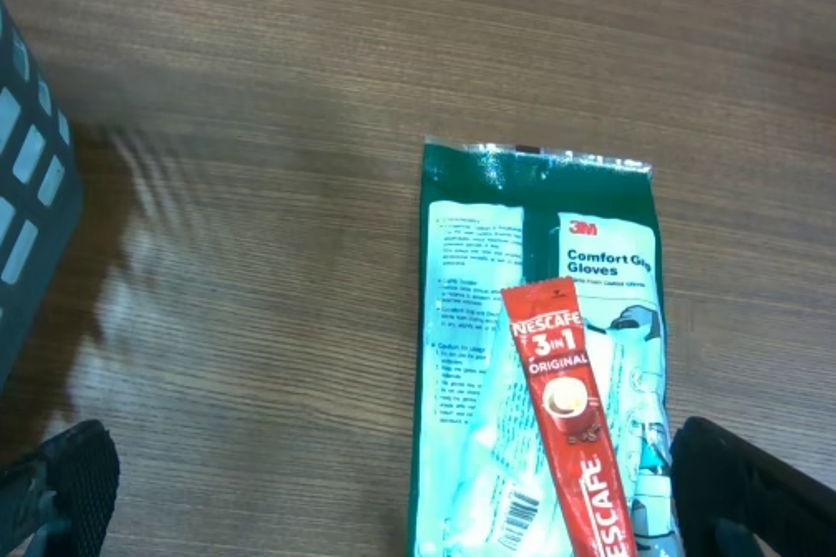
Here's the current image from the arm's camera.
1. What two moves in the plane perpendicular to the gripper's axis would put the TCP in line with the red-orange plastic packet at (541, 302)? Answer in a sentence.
Move 64 mm to the right and 49 mm down.
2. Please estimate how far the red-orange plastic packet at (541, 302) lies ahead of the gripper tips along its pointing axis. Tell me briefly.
135 mm.
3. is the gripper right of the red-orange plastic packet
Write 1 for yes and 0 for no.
0
